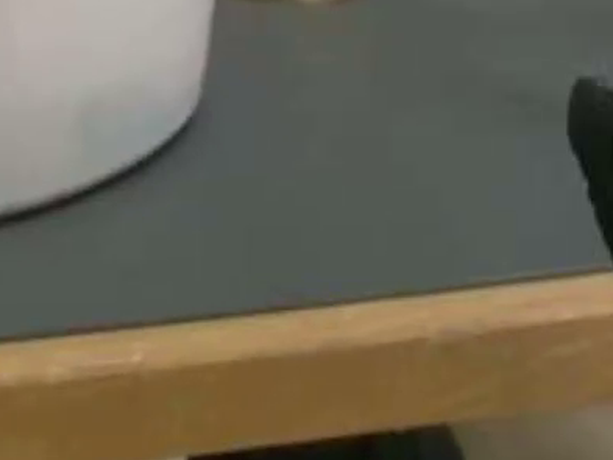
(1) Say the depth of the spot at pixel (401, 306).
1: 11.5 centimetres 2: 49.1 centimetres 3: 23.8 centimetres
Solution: 3
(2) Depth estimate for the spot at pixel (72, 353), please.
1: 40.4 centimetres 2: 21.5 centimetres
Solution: 2
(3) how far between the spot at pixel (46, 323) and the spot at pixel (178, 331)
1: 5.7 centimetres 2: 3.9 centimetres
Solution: 2
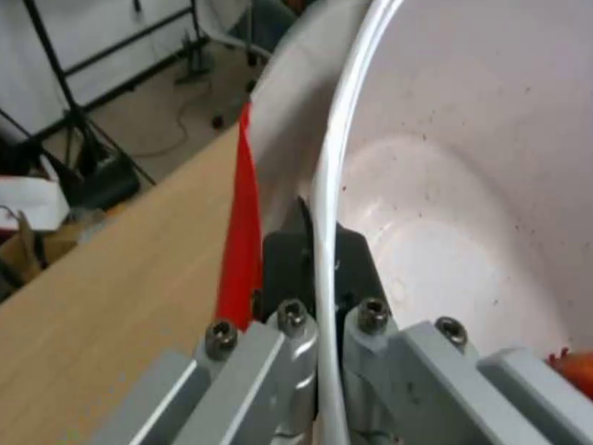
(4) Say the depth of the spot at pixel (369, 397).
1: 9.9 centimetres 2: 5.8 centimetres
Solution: 1
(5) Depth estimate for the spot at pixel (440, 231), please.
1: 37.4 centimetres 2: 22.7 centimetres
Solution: 2
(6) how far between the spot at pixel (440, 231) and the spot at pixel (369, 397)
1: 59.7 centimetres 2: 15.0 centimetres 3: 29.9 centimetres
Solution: 2
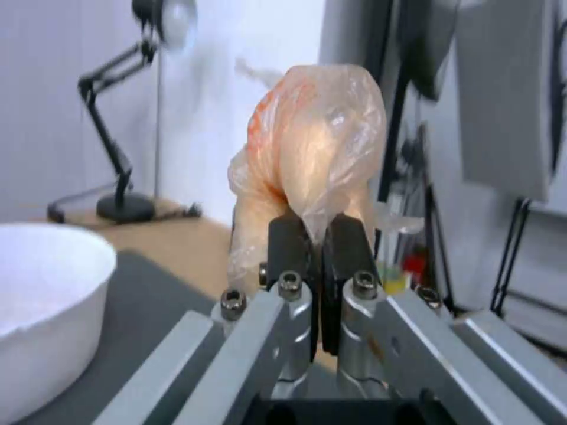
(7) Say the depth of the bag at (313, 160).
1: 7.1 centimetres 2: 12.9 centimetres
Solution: 2
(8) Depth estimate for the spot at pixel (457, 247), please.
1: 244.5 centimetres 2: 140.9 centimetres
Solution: 1
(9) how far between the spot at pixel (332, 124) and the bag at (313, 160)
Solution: 1.5 centimetres
